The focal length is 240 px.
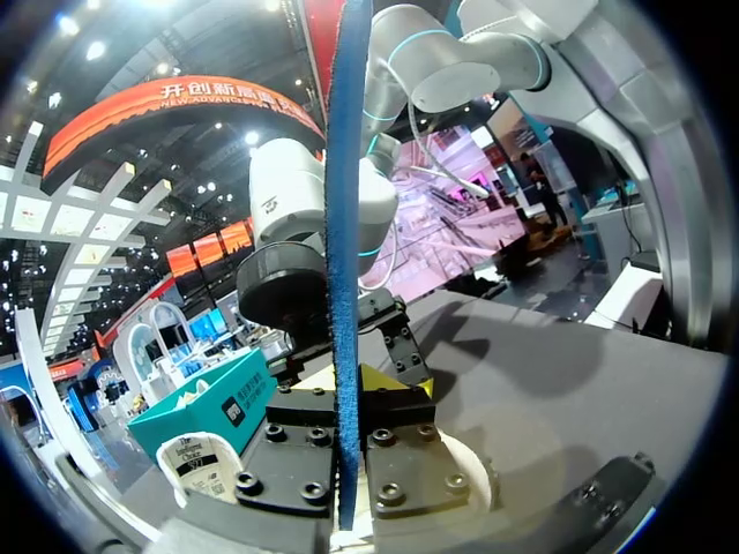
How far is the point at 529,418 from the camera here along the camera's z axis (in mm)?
171

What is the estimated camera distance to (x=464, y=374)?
32.2cm

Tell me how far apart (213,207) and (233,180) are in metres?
1.247

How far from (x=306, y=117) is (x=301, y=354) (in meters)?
5.598

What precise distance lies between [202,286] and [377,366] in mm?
7515

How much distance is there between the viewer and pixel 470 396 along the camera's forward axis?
0.267 meters

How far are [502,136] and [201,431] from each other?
646.1cm

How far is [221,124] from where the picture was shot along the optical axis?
11.969 ft

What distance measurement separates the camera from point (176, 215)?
520.4 centimetres

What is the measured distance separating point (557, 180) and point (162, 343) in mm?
7055

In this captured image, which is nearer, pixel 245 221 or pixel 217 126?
pixel 217 126

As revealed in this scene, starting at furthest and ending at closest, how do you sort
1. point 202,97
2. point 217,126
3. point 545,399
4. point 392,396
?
point 217,126
point 202,97
point 545,399
point 392,396

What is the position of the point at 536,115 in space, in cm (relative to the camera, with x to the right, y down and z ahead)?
(36.9, -33.3, 32.6)

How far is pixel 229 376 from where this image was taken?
45.1 cm

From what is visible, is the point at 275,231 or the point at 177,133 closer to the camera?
the point at 275,231

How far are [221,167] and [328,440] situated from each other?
21.330 ft

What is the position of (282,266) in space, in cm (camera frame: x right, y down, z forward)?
(-4.7, -0.5, 14.3)

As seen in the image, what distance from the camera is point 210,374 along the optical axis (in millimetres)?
638

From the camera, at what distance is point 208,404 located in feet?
1.122

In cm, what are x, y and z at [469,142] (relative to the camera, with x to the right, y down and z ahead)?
(124.2, -150.4, 227.8)

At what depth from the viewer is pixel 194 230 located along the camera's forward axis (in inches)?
249.70

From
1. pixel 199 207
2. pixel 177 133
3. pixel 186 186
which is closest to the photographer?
pixel 177 133

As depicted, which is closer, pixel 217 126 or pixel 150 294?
pixel 217 126
